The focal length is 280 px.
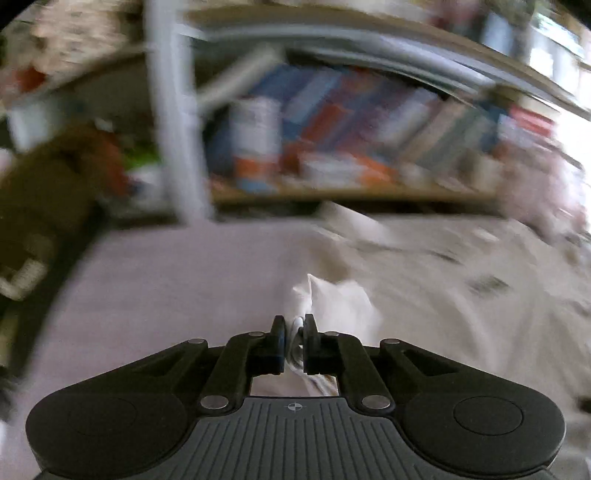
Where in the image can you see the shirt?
(332, 306)

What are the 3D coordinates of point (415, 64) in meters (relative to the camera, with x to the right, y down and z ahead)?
(0.180, -0.290, 0.315)

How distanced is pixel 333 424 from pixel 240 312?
0.25 metres

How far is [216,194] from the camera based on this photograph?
42.0 centimetres

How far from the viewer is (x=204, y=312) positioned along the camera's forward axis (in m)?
0.29

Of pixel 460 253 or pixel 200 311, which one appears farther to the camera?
pixel 460 253

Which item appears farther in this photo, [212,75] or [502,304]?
[212,75]

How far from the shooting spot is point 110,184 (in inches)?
15.15

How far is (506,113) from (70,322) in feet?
2.80

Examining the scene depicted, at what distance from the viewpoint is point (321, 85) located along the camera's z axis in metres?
0.38

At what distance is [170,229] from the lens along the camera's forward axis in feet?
1.35

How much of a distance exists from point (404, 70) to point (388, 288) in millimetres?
330

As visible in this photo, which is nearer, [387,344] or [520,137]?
[387,344]

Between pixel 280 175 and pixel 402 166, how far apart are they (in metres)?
0.22

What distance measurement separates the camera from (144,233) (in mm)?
403

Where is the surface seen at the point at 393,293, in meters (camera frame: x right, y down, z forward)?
(0.113, 0.043, 0.305)

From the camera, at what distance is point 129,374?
65 millimetres

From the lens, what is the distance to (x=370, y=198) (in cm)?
45.5

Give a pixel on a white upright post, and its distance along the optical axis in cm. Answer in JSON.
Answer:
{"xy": [173, 129], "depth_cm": 32.2}
